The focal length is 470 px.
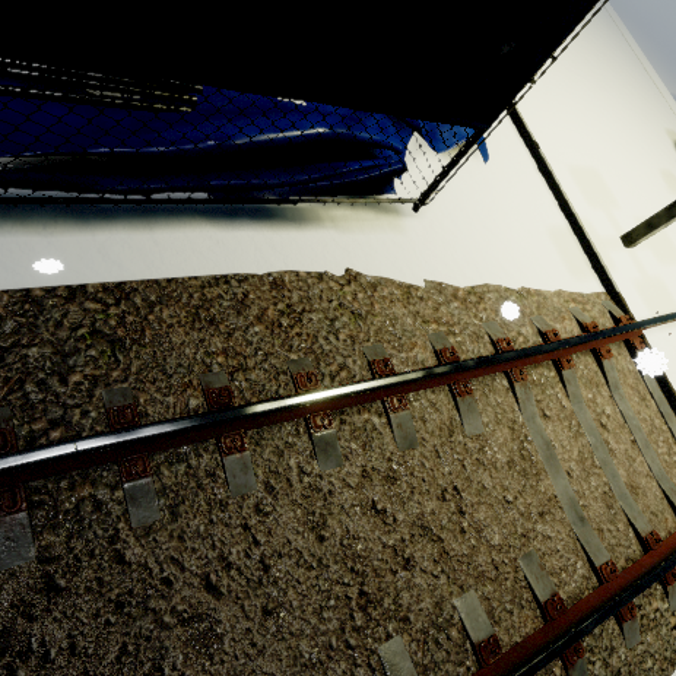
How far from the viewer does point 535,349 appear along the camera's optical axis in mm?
4350

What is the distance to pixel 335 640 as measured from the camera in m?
2.68

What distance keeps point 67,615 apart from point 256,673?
1032mm

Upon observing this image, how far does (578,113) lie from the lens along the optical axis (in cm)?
752

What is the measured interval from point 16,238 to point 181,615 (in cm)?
255

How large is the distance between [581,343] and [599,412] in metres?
0.74

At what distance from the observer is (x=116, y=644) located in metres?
2.22

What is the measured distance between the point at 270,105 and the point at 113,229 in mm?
2067

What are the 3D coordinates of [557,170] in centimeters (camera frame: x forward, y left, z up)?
(641, -287, 218)

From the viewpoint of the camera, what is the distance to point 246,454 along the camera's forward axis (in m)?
2.89

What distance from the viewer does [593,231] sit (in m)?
6.13

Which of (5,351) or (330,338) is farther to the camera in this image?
(330,338)

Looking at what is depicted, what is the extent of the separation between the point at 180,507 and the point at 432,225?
371 cm

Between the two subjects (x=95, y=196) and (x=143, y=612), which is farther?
(x=95, y=196)

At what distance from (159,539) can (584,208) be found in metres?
6.31

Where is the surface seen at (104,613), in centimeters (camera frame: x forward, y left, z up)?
(225, 119, -141)

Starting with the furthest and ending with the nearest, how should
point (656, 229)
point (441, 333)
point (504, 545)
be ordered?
point (656, 229), point (441, 333), point (504, 545)

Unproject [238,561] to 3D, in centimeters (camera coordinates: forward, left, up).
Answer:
(264, 58, -132)

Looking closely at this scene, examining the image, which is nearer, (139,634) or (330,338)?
(139,634)

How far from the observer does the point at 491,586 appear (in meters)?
3.32

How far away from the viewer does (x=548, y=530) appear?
12.5ft

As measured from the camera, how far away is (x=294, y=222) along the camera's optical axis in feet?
13.7

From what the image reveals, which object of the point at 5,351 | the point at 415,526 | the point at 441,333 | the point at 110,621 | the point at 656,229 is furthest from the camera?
the point at 656,229
